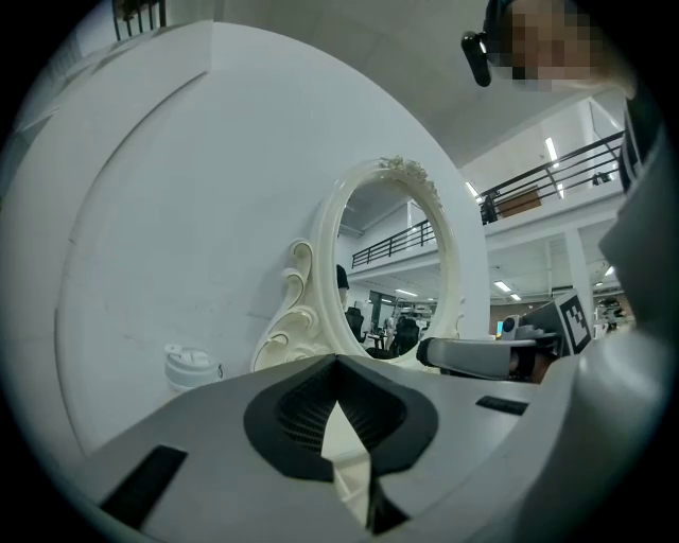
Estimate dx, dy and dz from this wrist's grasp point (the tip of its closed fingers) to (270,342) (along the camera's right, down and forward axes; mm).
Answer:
(-129, 72, 143)

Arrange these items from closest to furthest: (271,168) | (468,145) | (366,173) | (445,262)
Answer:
(271,168)
(366,173)
(445,262)
(468,145)

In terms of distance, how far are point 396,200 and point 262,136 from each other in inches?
18.78

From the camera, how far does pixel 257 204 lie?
1.102 feet

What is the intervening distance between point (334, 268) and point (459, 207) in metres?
0.944

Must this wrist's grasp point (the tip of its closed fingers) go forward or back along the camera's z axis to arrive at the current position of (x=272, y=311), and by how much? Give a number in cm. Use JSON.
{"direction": "forward", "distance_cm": 20.9}

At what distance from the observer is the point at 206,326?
258 millimetres

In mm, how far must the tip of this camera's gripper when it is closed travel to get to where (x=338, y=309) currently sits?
200

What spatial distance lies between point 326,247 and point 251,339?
0.807 ft

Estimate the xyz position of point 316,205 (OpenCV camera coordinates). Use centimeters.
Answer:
(-5.9, -17.0, 39.5)

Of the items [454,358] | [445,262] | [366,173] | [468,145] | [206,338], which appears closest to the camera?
[454,358]

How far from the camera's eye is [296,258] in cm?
30.0

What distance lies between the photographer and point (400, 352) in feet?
1.344

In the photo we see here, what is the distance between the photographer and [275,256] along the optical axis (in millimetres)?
338

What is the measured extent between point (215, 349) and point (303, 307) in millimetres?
207

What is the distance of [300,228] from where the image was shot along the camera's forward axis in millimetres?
370

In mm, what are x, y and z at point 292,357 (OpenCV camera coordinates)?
(-85, 157, 260)

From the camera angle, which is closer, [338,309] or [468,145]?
[338,309]

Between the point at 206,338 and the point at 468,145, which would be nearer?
the point at 206,338

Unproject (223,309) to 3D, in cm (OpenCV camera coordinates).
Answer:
(-23.6, 7.8, 27.9)

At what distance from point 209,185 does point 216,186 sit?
20 millimetres

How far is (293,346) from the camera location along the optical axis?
0.901 ft

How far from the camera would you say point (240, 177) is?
325mm

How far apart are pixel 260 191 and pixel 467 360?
1.530 feet

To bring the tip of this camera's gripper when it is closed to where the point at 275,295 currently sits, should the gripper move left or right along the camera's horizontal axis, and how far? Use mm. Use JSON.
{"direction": "left", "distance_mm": 145}

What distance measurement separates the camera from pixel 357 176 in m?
0.385

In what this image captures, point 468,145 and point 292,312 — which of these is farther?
point 468,145
